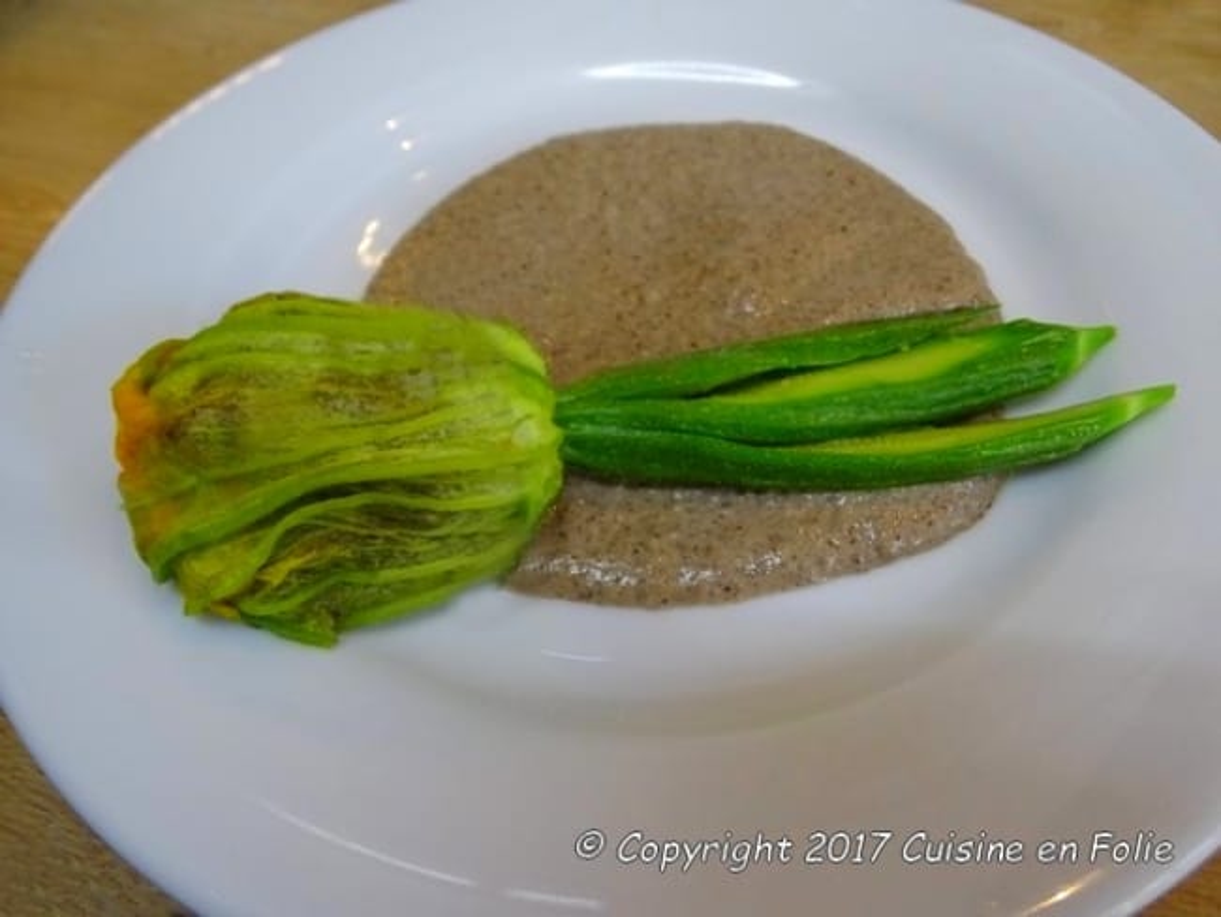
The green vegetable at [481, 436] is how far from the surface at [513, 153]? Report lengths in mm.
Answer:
95 mm or so.
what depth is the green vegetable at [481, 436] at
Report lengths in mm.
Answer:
Maybe 302 mm.
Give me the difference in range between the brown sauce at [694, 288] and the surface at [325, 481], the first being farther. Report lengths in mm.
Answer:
About 56 mm further away.
